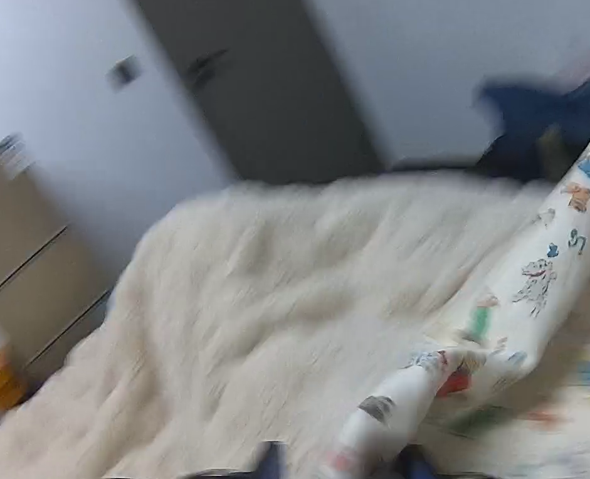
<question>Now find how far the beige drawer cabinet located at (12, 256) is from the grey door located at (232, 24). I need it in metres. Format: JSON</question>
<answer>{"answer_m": 1.44}</answer>
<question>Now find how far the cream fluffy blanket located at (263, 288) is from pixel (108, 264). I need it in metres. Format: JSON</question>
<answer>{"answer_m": 1.54}</answer>
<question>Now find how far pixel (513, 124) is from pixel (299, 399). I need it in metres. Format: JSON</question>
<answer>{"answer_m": 1.20}</answer>
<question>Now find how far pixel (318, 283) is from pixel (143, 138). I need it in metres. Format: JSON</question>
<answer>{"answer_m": 1.67}</answer>
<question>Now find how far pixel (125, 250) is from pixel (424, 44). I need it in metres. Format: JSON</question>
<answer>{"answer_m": 1.55}</answer>
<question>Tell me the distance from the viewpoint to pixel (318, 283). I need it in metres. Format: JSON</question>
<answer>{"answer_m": 0.44}</answer>
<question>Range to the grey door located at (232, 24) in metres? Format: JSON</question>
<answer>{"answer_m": 2.09}</answer>
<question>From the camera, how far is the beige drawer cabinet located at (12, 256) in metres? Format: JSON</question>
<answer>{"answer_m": 1.26}</answer>
